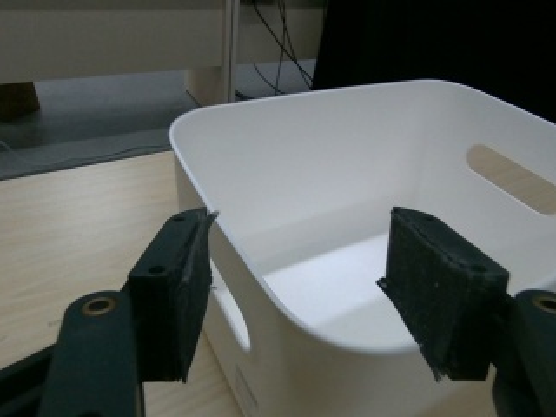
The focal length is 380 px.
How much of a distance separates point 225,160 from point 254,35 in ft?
5.307

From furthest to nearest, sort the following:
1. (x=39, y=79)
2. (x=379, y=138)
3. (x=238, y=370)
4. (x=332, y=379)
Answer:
(x=39, y=79) → (x=379, y=138) → (x=238, y=370) → (x=332, y=379)

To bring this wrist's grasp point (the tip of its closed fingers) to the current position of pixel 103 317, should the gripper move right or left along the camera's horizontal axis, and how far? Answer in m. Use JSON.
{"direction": "left", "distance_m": 0.037}

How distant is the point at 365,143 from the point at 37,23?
1.437 m

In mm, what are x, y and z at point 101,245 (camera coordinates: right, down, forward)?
(-159, 34, 335)

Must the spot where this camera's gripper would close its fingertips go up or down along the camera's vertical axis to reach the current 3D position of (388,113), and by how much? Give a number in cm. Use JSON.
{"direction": "up", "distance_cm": 9.0}

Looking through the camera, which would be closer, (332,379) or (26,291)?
(332,379)

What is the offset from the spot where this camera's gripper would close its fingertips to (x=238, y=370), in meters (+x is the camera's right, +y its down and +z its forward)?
(-0.028, 0.081, 0.090)

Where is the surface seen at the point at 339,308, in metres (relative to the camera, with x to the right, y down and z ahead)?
(0.050, 0.081, 0.305)

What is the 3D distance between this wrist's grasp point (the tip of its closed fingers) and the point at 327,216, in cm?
23.7

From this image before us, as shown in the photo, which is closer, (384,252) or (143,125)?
(384,252)

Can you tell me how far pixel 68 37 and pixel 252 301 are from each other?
156.7 centimetres

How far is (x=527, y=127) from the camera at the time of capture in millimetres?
285

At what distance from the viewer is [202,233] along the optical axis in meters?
0.092

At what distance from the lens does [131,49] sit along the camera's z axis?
4.854 feet

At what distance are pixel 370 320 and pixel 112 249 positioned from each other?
9.08 inches

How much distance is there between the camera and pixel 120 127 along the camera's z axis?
5.763 feet

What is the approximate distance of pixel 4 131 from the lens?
162.0 cm

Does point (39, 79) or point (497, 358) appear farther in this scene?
point (39, 79)

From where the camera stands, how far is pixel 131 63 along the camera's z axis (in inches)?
59.61

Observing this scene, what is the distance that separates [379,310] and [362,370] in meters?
0.203

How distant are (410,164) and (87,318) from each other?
0.346 meters

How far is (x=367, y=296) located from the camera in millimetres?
319

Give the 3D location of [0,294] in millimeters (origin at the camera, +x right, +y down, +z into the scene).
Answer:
(-214, 66, 284)

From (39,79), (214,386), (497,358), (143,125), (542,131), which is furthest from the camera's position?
(143,125)

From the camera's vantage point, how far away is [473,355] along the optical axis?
7.4cm

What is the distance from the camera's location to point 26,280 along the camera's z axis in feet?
0.973
